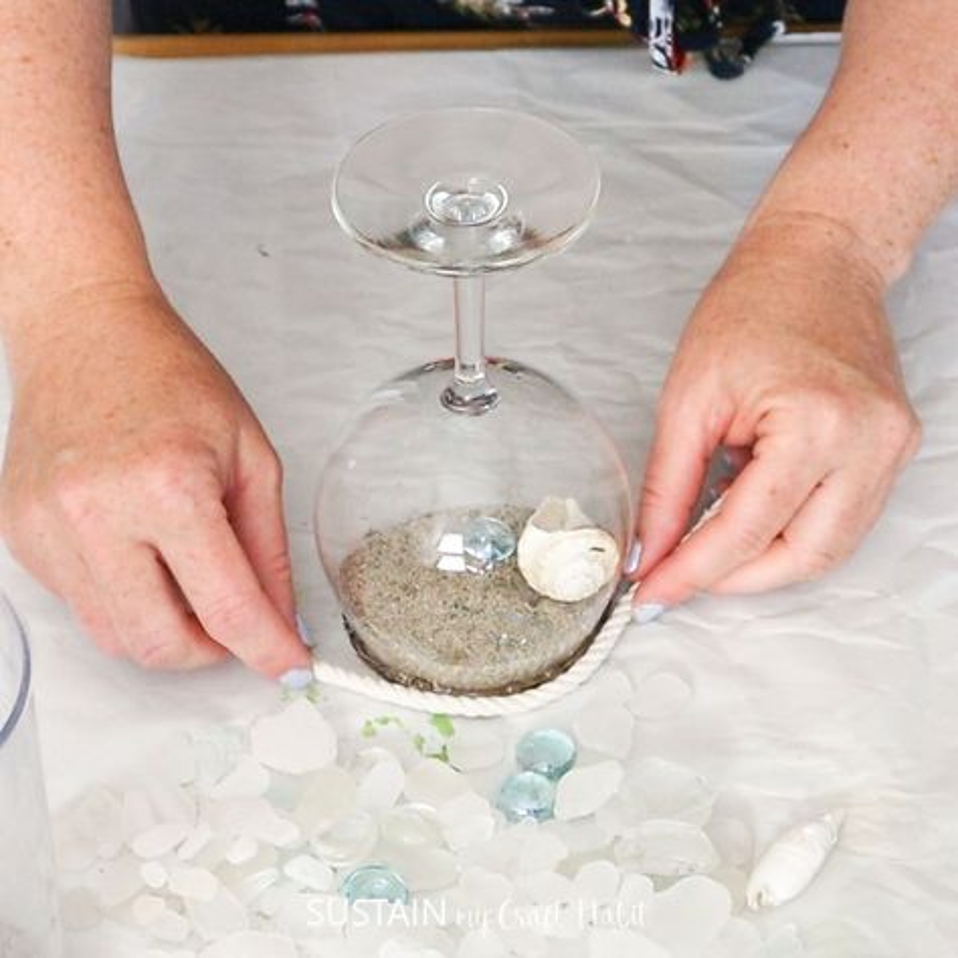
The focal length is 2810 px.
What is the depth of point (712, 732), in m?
0.822
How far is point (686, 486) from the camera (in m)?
0.836
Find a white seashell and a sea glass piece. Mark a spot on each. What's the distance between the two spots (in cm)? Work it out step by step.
White seashell: pixel (566, 552), depth ≈ 81.3 cm
Sea glass piece: pixel (587, 789), depth ≈ 80.3 cm
Gap in the image plane ≈ 6.8 cm
Depth gap = 81.3 − 80.3 = 1.0 cm
Distance = √(gap in the image plane² + depth gap²) = √(6.8² + 1.0²) = 6.9 cm
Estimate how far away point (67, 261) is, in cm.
84.7
